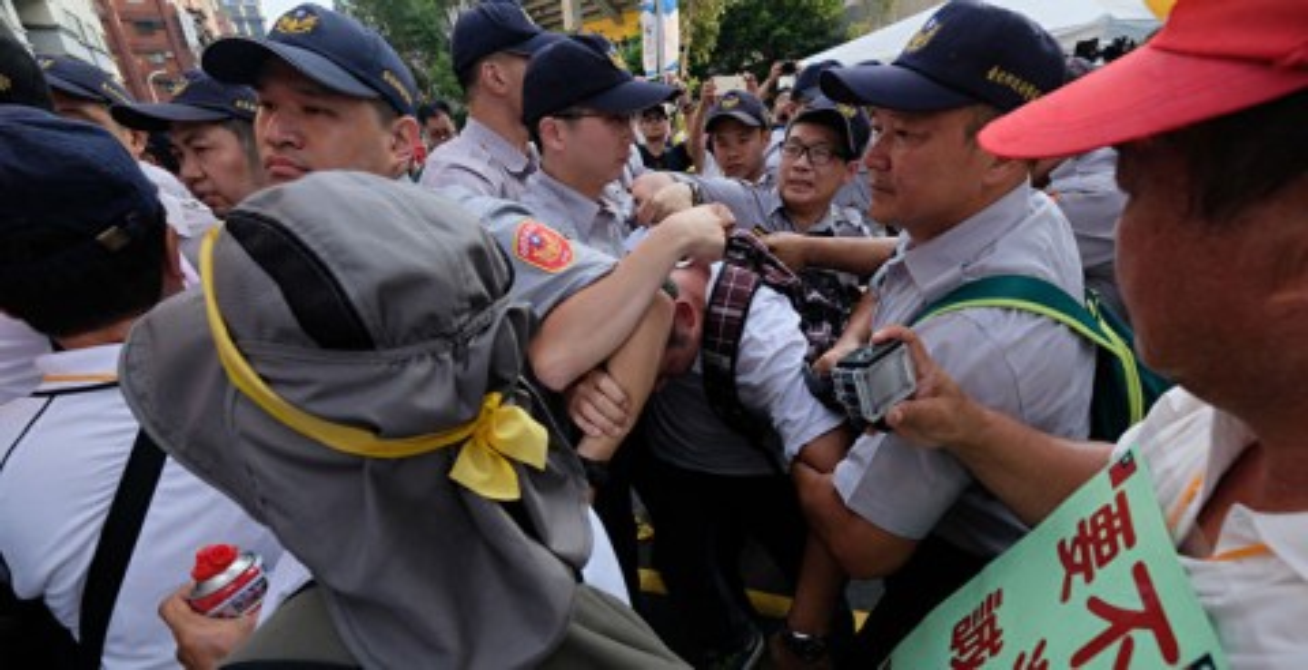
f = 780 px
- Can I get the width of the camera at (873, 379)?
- My estimate is 6.1cm.
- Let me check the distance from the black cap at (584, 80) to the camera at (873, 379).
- Somewhere around 66.9cm.
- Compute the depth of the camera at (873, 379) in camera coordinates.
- Roughly 70.0cm from the viewpoint.
